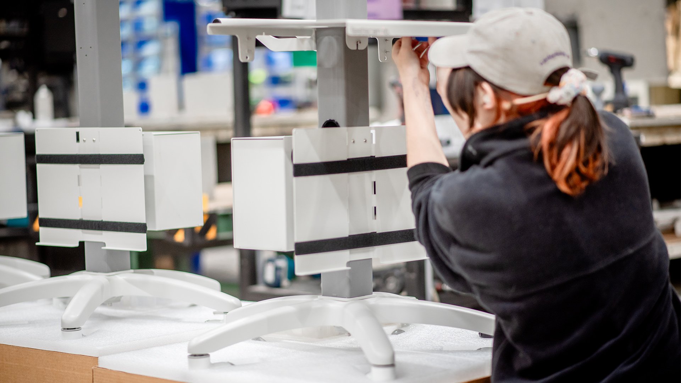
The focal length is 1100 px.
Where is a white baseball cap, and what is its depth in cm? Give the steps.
Location: (509, 50)
Endpoints: (430, 50), (571, 48)
Apparent size = sqrt((571 - 430)^2 + (50 - 48)^2) = 141 px
Real size ≈ 22.9 cm
Distance = focal length * real size / apparent size = 1100 * 22.9 / 141 = 178.7 cm
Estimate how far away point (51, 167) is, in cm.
251.6
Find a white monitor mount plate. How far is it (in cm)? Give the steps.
Location: (308, 28)
Endpoints: (210, 33), (469, 26)
Apparent size = sqrt((469 - 210)^2 + (33 - 26)^2) = 259 px
Real size ≈ 47.0 cm
Distance = focal length * real size / apparent size = 1100 * 47.0 / 259 = 199.6 cm
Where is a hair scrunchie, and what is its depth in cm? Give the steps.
Location: (569, 88)
Endpoints: (550, 102), (585, 75)
Apparent size = sqrt((585 - 550)^2 + (102 - 75)^2) = 44 px
Real size ≈ 6.9 cm
Distance = focal length * real size / apparent size = 1100 * 6.9 / 44 = 172.5 cm
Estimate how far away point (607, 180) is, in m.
1.773
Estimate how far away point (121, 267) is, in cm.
255.8
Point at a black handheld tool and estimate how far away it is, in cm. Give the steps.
Location: (616, 72)
Endpoints: (609, 51), (624, 107)
Apparent size = sqrt((624 - 609)^2 + (107 - 51)^2) = 58 px
Real size ≈ 23.9 cm
Distance = focal length * real size / apparent size = 1100 * 23.9 / 58 = 453.3 cm
